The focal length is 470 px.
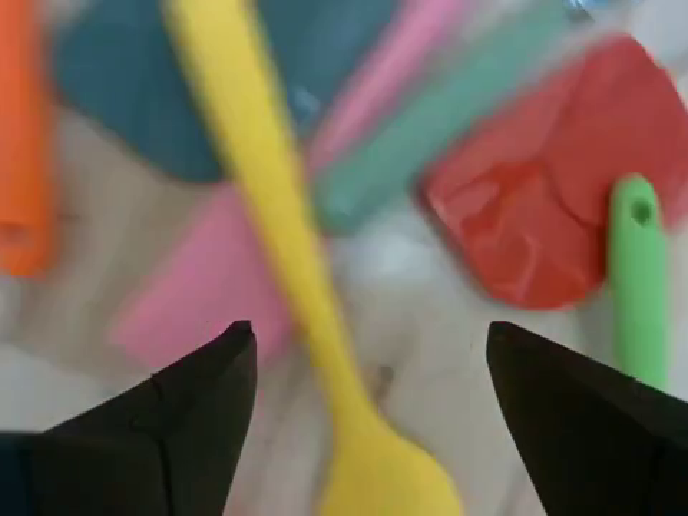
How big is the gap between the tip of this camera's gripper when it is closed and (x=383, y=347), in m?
0.026

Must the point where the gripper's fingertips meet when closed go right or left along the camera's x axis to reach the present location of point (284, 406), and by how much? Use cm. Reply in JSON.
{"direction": "left", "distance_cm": 2.4}

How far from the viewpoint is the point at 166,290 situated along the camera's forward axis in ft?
0.398

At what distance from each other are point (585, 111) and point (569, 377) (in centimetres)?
9.5

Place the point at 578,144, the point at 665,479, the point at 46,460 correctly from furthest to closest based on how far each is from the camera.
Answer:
the point at 578,144
the point at 665,479
the point at 46,460

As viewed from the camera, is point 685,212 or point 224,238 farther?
point 685,212

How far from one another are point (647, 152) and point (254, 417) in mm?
140

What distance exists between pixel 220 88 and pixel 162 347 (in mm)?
68

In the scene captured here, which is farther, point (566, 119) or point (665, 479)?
point (566, 119)

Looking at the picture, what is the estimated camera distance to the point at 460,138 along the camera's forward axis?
135 mm

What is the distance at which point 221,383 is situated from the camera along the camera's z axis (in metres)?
0.077

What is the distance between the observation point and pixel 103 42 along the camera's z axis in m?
0.113

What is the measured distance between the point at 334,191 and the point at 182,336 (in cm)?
5.6

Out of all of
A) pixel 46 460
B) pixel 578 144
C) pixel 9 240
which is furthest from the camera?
pixel 578 144

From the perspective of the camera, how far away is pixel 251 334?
0.095 metres

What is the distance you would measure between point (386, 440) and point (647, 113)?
12.5 centimetres

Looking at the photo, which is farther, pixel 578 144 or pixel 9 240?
pixel 578 144

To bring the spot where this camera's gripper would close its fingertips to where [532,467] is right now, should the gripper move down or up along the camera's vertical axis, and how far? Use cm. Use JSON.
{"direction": "down", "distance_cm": 2.1}

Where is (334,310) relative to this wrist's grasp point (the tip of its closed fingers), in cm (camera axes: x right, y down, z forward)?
(-1.0, -0.4, 2.1)

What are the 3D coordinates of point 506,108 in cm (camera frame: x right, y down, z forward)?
(4.9, -4.5, 13.9)

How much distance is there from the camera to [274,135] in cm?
11.4

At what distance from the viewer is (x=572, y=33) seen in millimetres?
145

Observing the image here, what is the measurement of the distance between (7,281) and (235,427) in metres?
0.074

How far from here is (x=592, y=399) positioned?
2.79 inches

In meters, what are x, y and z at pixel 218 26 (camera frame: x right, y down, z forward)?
(-0.030, -0.055, 0.108)

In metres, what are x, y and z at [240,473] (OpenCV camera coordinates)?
(-0.029, 0.060, 0.126)

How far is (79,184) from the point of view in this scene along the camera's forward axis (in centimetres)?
11.7
